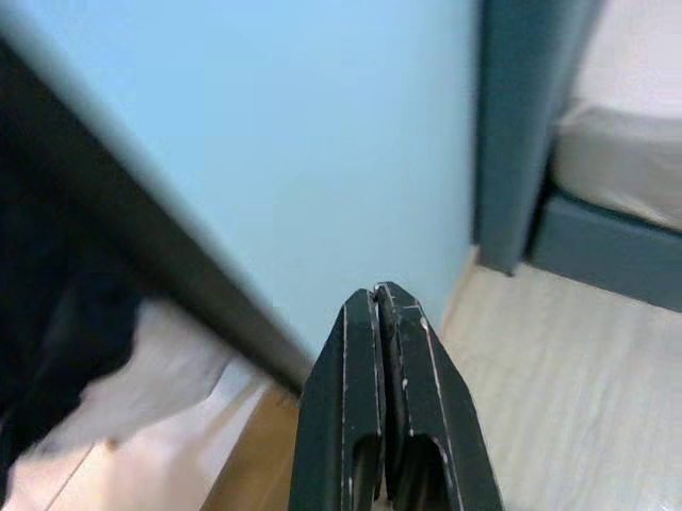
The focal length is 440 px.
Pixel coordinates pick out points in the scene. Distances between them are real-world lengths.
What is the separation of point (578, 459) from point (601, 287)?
330 millimetres

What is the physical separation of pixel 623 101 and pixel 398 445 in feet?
2.121

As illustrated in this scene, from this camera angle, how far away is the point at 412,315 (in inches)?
3.35

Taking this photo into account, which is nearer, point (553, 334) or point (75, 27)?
point (75, 27)

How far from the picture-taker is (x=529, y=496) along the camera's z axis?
0.687 metres

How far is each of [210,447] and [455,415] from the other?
0.911 metres

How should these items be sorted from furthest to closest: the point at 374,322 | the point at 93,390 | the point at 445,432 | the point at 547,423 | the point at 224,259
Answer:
1. the point at 547,423
2. the point at 93,390
3. the point at 224,259
4. the point at 374,322
5. the point at 445,432

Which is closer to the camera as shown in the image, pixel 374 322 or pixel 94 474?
pixel 374 322

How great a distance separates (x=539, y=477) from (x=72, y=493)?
35.58 inches

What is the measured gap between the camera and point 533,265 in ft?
2.915

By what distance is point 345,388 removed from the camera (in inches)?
2.82

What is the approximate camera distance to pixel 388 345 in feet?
0.260

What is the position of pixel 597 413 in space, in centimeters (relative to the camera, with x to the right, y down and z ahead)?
(42.5, 27.1, 72.6)

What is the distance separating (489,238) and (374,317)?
800 millimetres

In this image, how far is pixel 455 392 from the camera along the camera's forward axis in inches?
2.87

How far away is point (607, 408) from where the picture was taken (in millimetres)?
728

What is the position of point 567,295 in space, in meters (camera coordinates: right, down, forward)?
(0.433, 0.083, 0.841)

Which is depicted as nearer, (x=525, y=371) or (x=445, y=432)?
(x=445, y=432)

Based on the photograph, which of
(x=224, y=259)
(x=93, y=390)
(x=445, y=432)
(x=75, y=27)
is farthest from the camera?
(x=93, y=390)

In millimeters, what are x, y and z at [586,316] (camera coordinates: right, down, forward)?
(456, 121, 815)

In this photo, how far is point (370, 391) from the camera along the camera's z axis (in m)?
0.071

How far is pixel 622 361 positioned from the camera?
2.499 feet

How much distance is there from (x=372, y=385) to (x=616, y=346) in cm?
86.8
